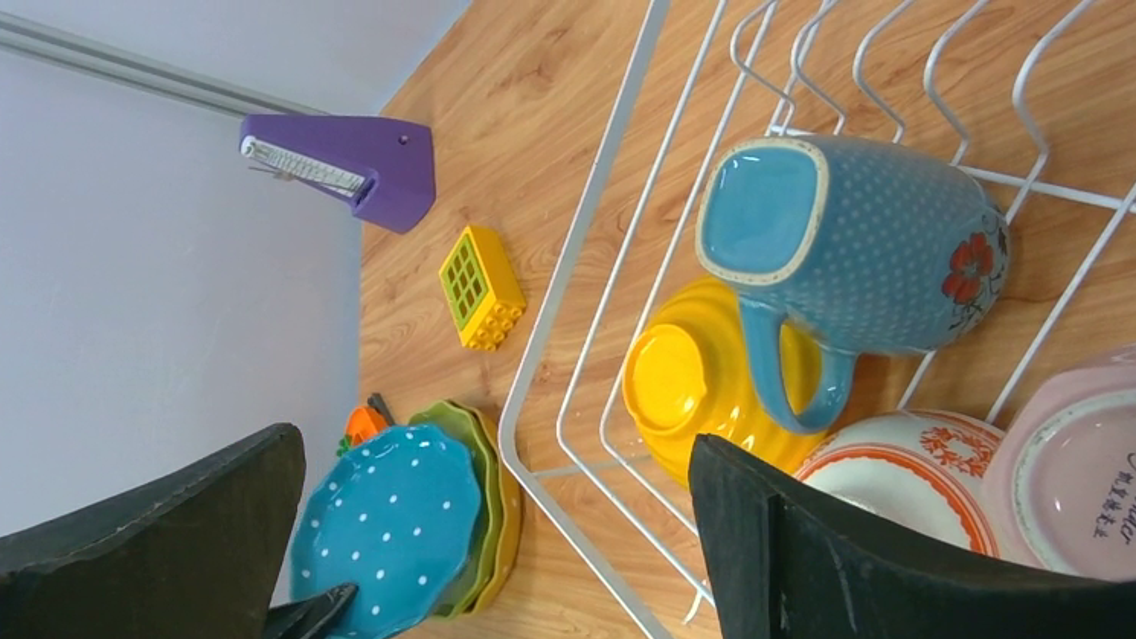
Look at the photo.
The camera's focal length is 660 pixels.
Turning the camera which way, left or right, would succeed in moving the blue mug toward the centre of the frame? right
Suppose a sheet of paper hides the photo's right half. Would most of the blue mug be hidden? yes
